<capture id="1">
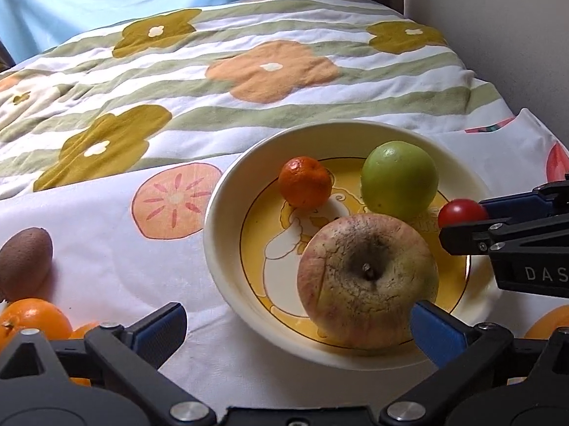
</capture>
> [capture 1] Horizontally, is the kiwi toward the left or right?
Left
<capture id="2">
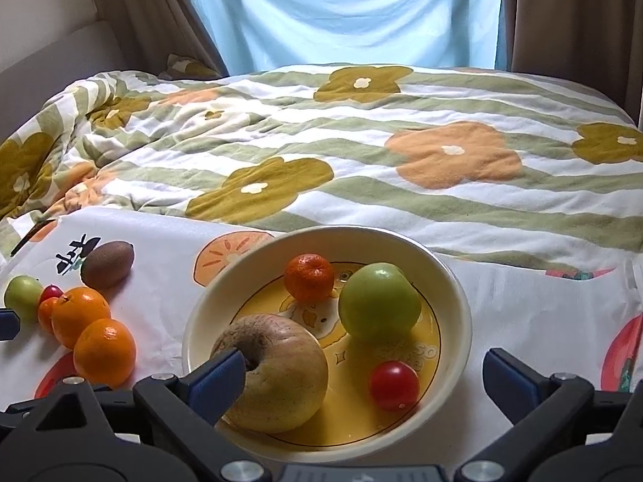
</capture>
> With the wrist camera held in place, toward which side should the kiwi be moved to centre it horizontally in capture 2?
Right
